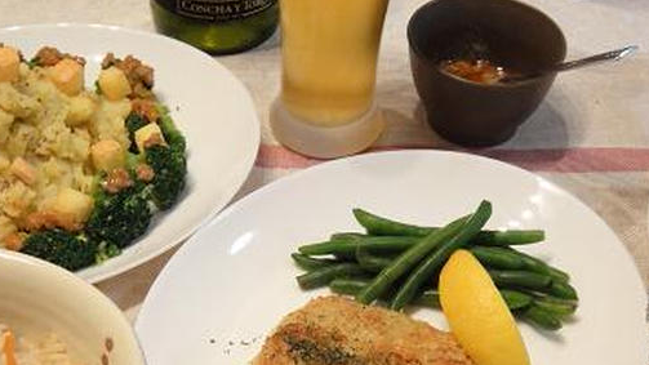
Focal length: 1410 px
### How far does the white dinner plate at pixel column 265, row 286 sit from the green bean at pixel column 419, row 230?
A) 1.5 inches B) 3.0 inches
B

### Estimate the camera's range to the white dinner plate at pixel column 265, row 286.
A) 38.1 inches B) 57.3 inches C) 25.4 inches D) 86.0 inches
C

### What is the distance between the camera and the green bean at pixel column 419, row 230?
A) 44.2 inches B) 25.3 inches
B

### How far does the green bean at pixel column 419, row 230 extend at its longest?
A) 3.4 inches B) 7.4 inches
A

